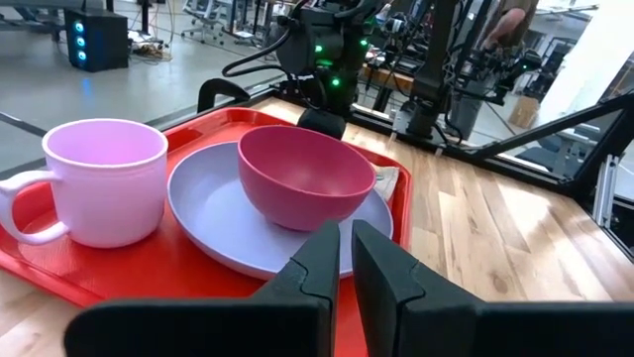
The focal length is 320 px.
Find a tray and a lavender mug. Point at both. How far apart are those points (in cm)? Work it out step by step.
Tray: pixel (159, 268), depth ≈ 28.1 cm
Lavender mug: pixel (106, 153), depth ≈ 29.9 cm
Offset in the image plane ≈ 11.9 cm
Depth offset = 29.9 - 28.1 = 1.8 cm
Total distance = sqrt(offset in the image plane^2 + depth offset^2) = sqrt(11.9^2 + 1.8^2) = 12.0 cm
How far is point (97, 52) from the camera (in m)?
2.909
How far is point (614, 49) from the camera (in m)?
3.363
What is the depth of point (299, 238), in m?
0.356
